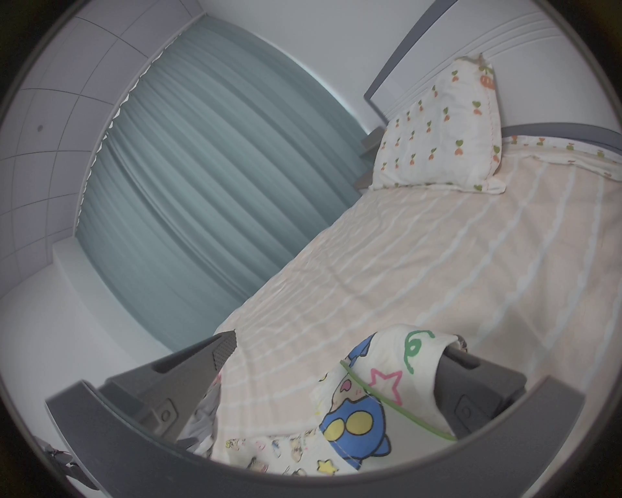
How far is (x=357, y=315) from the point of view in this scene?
32.7cm

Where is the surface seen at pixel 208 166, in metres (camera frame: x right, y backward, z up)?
(-0.807, -1.114, 0.656)

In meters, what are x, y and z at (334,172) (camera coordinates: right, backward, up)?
(0.189, -1.229, 0.593)

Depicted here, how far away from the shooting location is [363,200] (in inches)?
33.91

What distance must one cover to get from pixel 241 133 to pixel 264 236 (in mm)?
836

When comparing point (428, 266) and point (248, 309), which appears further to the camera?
point (248, 309)

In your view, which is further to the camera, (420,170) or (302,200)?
(302,200)

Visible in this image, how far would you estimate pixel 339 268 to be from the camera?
20.99 inches

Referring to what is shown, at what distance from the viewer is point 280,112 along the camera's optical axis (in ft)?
3.393

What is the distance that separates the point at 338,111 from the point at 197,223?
1460 mm

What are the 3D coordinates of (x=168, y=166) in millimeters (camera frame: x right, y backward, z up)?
(-1209, -1064, 701)

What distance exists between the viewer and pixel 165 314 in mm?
1519

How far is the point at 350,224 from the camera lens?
753mm

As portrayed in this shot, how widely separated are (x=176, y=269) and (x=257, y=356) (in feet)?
4.748

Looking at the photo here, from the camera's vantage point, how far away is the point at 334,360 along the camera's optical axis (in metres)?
0.278

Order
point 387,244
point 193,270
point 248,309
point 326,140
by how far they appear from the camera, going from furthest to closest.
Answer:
point 193,270 → point 326,140 → point 248,309 → point 387,244

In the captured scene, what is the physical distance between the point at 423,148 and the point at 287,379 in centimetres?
75.5

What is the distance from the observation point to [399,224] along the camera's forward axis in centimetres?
44.9

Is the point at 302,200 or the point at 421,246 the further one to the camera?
the point at 302,200

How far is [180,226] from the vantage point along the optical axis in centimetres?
121.8

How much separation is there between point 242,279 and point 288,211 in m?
0.732

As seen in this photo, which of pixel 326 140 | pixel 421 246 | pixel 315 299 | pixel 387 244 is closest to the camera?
pixel 421 246

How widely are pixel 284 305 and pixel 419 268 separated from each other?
508 millimetres
